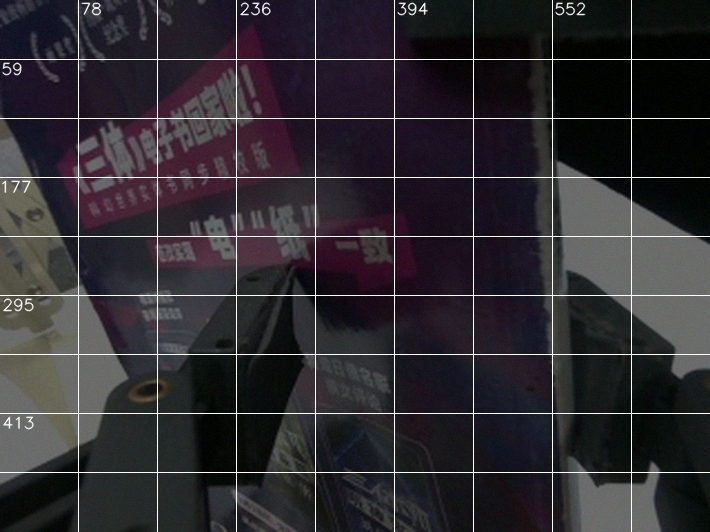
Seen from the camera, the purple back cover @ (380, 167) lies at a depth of 10 centimetres.
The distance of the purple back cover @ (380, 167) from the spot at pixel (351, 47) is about 2 centimetres.
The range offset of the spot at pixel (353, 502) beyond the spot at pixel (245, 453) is 7 centimetres.
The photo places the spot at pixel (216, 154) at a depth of 13 centimetres.
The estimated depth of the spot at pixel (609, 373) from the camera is 7 centimetres.
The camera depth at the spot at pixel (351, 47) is 9 centimetres.
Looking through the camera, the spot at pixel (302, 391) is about 15 centimetres away.
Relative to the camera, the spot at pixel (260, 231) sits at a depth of 13 centimetres.
